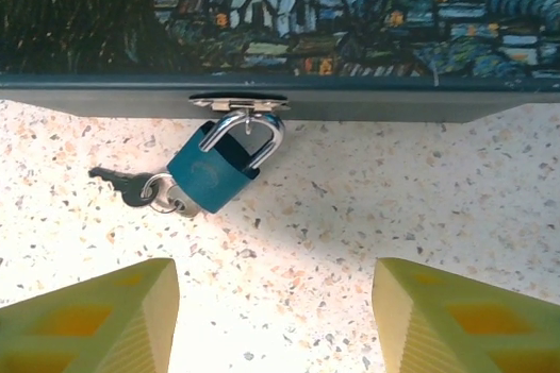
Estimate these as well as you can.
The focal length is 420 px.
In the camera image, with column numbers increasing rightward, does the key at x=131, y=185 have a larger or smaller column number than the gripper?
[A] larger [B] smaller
[B]

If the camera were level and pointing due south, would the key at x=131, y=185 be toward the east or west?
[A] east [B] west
[A]

